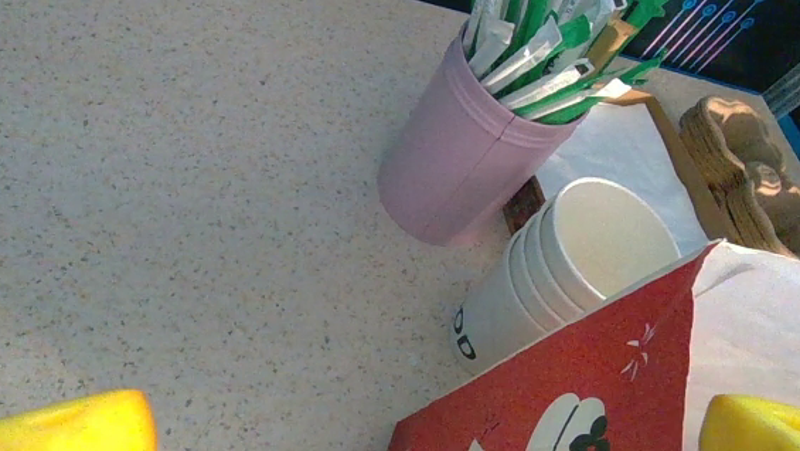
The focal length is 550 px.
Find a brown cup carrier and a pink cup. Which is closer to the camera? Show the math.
Brown cup carrier: pixel (772, 214), depth: about 59.1 cm
Pink cup: pixel (463, 153), depth: about 37.1 cm
Depths: 37.1 < 59.1
Closer: pink cup
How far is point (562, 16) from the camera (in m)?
0.34
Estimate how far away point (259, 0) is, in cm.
53.0
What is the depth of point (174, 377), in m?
0.33
